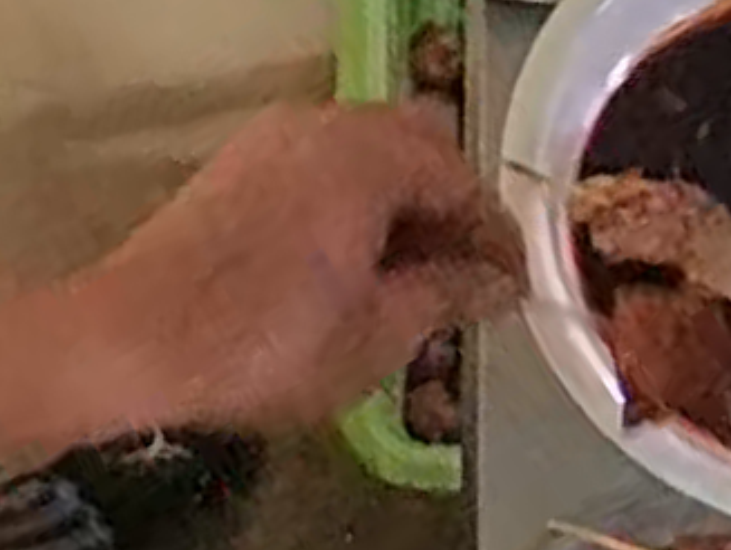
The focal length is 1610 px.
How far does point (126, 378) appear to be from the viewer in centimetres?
41.8

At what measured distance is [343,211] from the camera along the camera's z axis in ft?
1.413

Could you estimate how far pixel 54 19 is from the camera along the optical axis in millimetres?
1709

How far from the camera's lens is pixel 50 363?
0.418 meters

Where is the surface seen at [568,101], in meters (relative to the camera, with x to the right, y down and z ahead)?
(0.079, -0.067, 0.627)

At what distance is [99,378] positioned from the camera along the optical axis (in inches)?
16.44

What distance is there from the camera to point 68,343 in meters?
0.418

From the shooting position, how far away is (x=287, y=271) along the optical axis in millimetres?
421

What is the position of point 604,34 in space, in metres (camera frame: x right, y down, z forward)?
(0.092, -0.092, 0.624)

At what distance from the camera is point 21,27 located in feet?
5.618

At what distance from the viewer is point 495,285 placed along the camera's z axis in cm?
47.7
